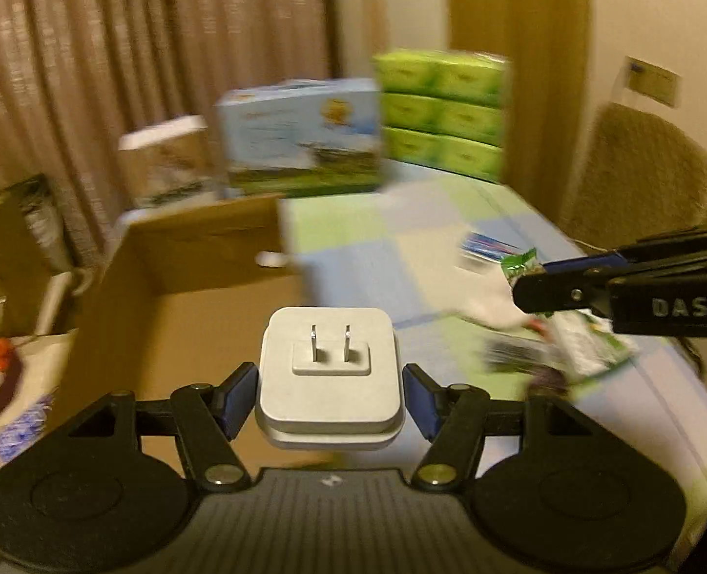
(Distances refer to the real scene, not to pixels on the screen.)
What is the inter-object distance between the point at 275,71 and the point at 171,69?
0.429m

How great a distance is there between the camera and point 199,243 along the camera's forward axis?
1.432 ft

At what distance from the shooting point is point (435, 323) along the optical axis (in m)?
0.432

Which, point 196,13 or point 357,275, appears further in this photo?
point 196,13

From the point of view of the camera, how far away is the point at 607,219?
816 mm

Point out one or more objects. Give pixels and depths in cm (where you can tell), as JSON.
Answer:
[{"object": "blue-and-green carton", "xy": [302, 133], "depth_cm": 59.2}, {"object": "chair", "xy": [644, 177]}, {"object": "white wall charger", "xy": [329, 362], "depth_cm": 13.5}, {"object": "open cardboard box", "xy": [185, 323], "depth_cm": 43.8}, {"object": "green candy", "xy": [517, 262]}]

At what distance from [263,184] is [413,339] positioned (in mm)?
417

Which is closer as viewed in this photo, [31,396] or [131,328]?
[131,328]

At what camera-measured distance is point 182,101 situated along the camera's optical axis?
1209 mm

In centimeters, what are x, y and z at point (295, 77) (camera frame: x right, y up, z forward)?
(-23.4, 87.9, 133.7)

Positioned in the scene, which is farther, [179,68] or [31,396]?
[179,68]

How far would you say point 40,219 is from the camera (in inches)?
39.83

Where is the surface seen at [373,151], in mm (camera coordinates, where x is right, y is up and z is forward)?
(37, 243, 625)

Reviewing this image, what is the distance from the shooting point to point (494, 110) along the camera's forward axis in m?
0.592

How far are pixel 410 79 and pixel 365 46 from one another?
549 millimetres

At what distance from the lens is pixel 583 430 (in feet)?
0.235

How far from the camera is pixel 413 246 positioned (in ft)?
1.799

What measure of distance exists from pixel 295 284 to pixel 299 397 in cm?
37.0
